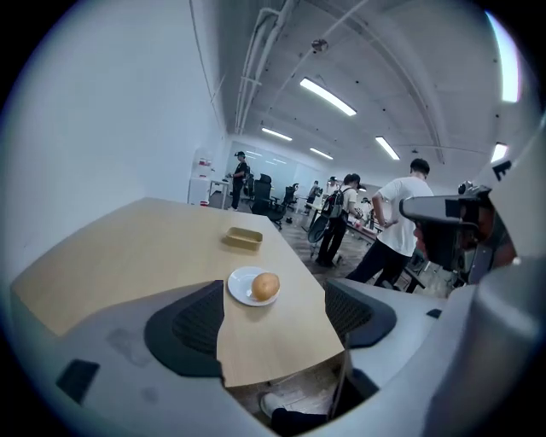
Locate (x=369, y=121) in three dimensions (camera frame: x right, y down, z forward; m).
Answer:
(2.606, -2.635, 2.487)

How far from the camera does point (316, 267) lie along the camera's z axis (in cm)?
177.9

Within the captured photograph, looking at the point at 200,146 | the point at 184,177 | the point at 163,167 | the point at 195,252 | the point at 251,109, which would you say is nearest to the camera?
the point at 195,252

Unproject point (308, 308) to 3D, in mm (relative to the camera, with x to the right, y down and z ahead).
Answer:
(97, 250, 309)

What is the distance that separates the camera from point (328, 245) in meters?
1.92

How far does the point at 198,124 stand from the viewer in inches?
51.83

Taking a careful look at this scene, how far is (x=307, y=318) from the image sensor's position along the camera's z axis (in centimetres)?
27.6

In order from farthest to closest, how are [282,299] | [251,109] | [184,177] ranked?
[251,109] → [184,177] → [282,299]

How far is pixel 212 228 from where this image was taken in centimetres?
61.9

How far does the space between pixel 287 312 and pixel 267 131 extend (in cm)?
486.4

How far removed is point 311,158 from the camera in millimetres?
5131

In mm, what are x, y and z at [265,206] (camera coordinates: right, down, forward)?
(-144, -221, 2383)

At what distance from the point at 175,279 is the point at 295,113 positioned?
5.05 m

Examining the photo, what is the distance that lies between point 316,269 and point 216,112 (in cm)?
322.6

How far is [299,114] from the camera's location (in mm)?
3569

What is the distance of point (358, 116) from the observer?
250.9cm

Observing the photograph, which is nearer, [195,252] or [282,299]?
[282,299]

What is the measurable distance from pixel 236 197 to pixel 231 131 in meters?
2.86

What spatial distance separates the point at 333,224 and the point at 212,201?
3294 millimetres

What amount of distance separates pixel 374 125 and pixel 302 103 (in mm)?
2121

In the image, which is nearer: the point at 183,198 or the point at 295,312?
the point at 295,312

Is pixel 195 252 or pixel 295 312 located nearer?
pixel 295 312

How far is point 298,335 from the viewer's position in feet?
0.75
